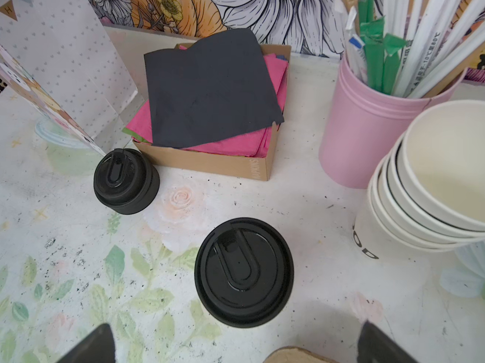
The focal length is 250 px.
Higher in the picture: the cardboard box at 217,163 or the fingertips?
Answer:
The cardboard box at 217,163
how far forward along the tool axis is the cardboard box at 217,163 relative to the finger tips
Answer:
10.8 inches
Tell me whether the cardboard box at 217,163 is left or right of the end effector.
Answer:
Left
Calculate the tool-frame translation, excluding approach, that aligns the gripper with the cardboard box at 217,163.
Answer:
Left by 1.1 inches; down by 1.4 inches
